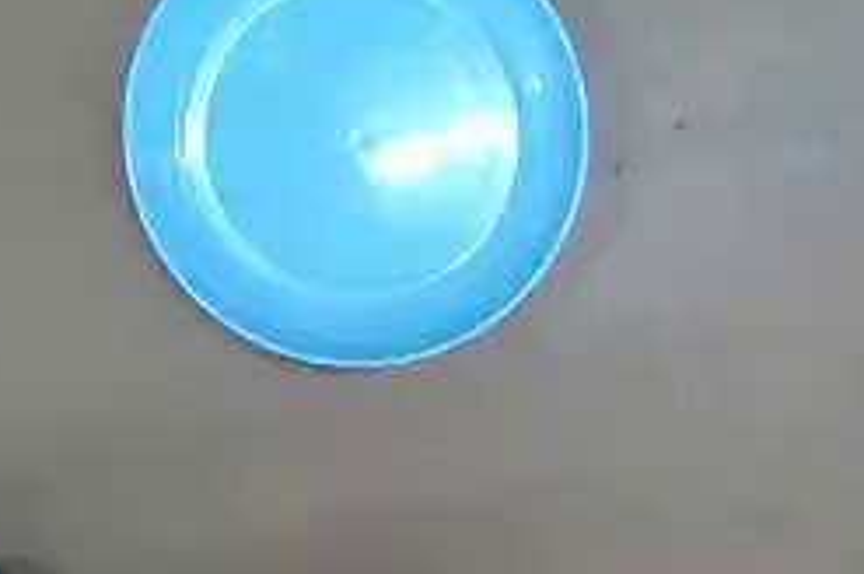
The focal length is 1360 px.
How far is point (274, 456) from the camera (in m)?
0.615
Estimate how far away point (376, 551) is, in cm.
62.3
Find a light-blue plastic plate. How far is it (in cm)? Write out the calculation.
Position in the image: (351, 92)
Edge pixels: (124, 131), (585, 131)
Span in the image = 585 − 124 = 461 px
Real span ≈ 19.7 cm
Distance = focal length × real span / span in the image = 1360 × 19.7 / 461 = 58.1 cm
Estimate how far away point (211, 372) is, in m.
0.610
